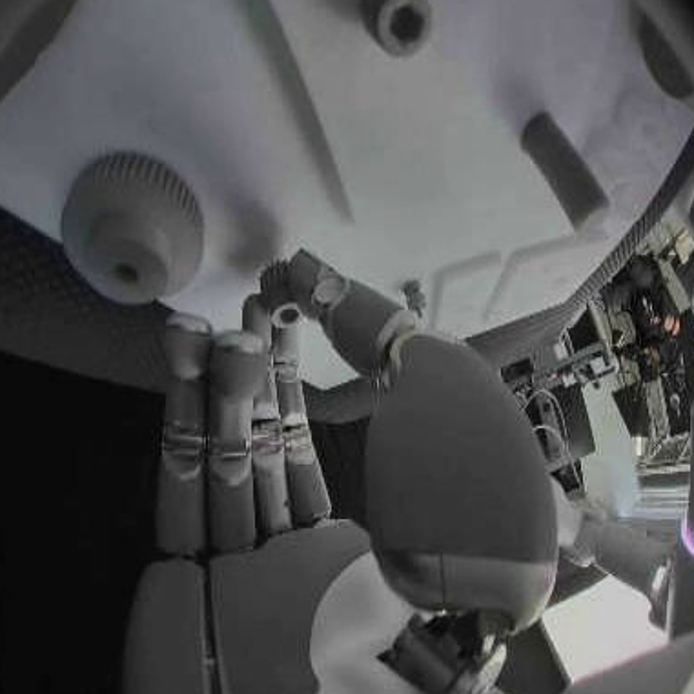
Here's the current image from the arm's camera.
### What is the distance between the camera and the surface at (192,423)?
(A) 121mm (B) 74mm (C) 198mm (D) 323mm
B

### Please tell me the depth of the surface at (234,252) as seen from the camera.
(A) 110mm (B) 225mm
A

### need distance the surface at (206,155) to the surface at (265,275)
(A) 27mm (B) 53mm
B

### I need to know if the surface at (419,295) is closer than 100mm to the camera.
(A) Yes (B) No
B

### Please estimate how far the surface at (228,261) lies from the surface at (419,295).
(A) 58mm (B) 123mm
B

### In the actual world, the surface at (418,290) is how far from the surface at (234,252)?
(A) 121mm (B) 265mm (C) 55mm
A

### I want to know how far the surface at (265,275) is from the camera.
(A) 114mm (B) 32mm (C) 17mm (D) 61mm
A

### Find the distance between the surface at (228,261) and the camera.
(A) 114mm (B) 163mm (C) 80mm (D) 56mm
A

